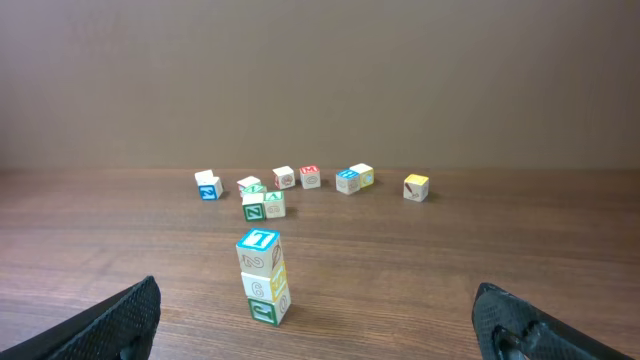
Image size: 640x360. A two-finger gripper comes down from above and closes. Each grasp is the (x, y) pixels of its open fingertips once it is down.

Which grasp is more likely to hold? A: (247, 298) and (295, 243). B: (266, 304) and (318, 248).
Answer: A

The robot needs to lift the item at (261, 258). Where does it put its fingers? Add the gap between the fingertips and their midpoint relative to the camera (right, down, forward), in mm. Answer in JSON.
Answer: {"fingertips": [[236, 292], [289, 244]], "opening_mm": 74, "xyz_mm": [-47, 81, 302]}

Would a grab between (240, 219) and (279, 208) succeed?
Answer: No

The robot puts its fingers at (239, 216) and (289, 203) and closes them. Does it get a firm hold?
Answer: Yes

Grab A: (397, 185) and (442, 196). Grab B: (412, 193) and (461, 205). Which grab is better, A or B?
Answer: A

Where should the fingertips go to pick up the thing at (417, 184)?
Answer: [[391, 188], [442, 197]]

